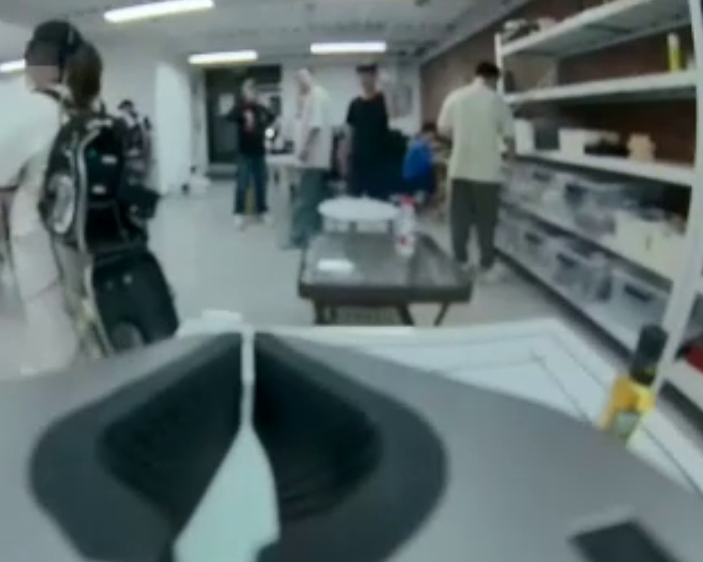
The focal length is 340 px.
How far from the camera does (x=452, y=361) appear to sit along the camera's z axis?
65.8cm

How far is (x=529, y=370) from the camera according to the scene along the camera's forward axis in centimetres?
63.1

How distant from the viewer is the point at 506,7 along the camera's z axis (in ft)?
10.028

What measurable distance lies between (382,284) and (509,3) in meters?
3.840

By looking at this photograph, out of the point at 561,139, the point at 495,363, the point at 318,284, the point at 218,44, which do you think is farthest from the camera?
the point at 218,44

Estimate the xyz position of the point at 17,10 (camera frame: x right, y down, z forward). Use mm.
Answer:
(-3735, -2882, 1785)

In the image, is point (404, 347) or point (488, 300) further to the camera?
point (488, 300)

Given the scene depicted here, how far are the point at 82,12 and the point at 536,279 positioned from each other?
5.805 metres

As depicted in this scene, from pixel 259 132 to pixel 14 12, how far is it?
3.440 meters

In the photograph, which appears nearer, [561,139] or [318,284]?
[318,284]

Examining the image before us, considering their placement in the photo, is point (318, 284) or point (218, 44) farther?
point (218, 44)

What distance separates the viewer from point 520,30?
2.241 m

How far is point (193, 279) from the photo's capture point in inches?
101.71

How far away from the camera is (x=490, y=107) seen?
7.314 feet

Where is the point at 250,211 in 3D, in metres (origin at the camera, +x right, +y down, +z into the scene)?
(-1.161, -0.780, 3.836)

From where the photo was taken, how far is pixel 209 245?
3.258 metres

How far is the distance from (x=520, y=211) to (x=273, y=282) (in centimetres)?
208.8

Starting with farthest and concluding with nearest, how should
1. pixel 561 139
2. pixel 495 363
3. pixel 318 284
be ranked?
pixel 561 139, pixel 318 284, pixel 495 363

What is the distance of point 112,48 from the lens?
3.210 m

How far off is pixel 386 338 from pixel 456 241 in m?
2.183

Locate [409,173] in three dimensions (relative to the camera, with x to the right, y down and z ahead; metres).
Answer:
(0.778, -1.327, 4.318)

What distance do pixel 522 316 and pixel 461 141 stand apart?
1234 millimetres

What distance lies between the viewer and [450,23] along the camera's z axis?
14.316ft
